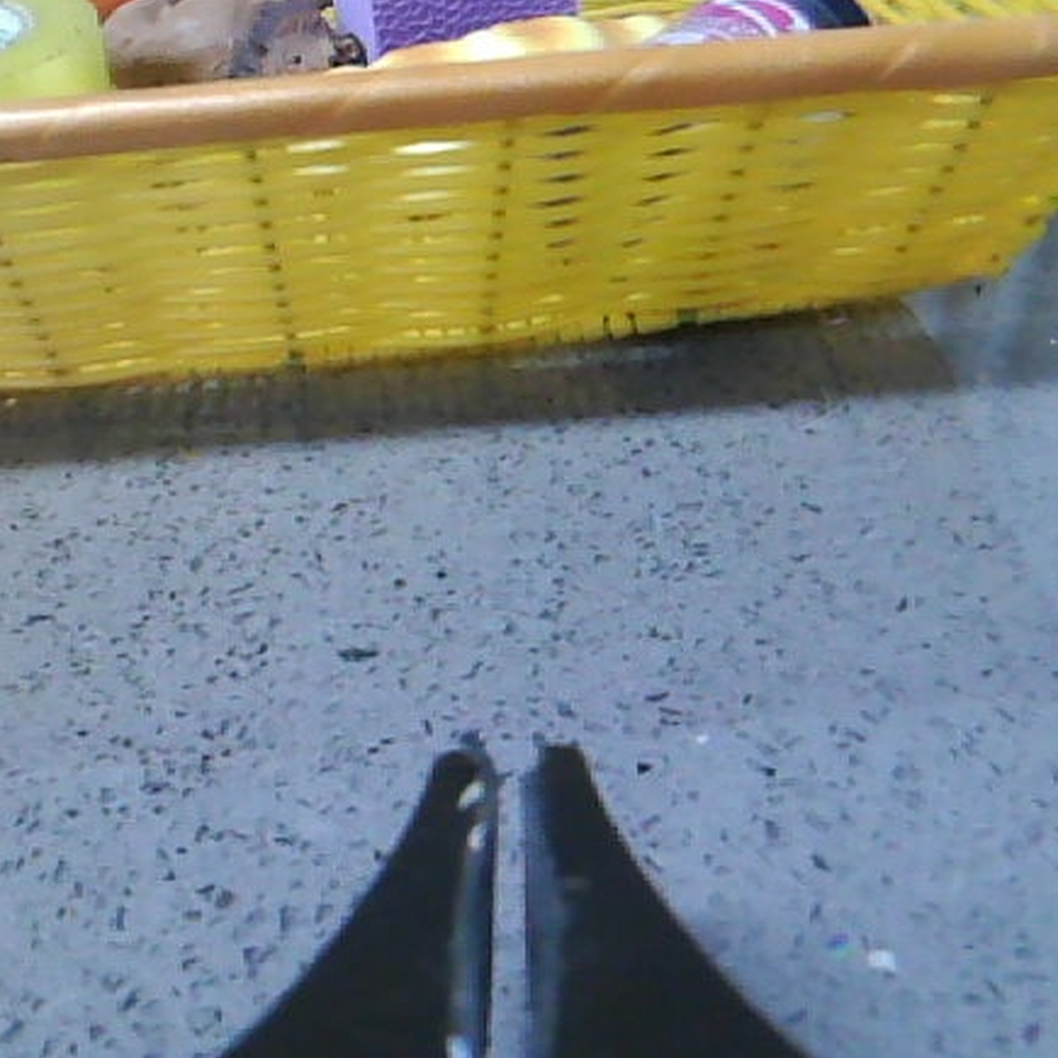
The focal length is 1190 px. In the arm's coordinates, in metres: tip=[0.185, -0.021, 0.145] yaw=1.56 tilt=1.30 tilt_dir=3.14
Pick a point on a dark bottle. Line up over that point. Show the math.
Dark bottle: at (767, 10)
Spot straight below the gripper: (522, 1052)
Error right in the picture ≈ 0.065 m
Error up in the picture ≈ 0.200 m
Picture right, in the arm's axes = (cos(yaw), sin(yaw)) = (cos(1.56), sin(1.56)) = (0.011, 1.000)
Picture up, in the arm's axes = (-sin(yaw), cos(yaw)) = (-1.000, 0.011)
Move = error right × picture right + error up × picture up = 0.065 × (0.011, 1.000) + 0.200 × (-1.000, 0.011) = (-0.199, 0.067) m
Target = tip + move = (0.185, -0.021) + (-0.199, 0.067) = (-0.014, 0.046) m
Distance to move = √((-0.199)² + 0.067²) = 0.210 m
Lined up before the move (within 0.02 m)? 0.210 ≥ 0.02, so no
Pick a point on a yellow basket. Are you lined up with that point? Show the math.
Yellow basket: at (441, 222)
Spot straight below the gripper: (522, 1052)
Error right in the picture ≈ -0.007 m
Error up in the picture ≈ 0.124 m
Picture right, in the arm's axes = (cos(yaw), sin(yaw)) = (cos(1.56), sin(1.56)) = (0.011, 1.000)
Picture up, in the arm's axes = (-sin(yaw), cos(yaw)) = (-1.000, 0.011)
Move = error right × picture right + error up × picture up = -0.007 × (0.011, 1.000) + 0.124 × (-1.000, 0.011) = (-0.124, -0.006) m
Target = tip + move = (0.185, -0.021) + (-0.124, -0.006) = (0.061, -0.027) m
Distance to move = √((-0.124)² + (-0.006)²) = 0.124 m
Lined up (within 0.02 m)? 0.124 ≥ 0.02, so no
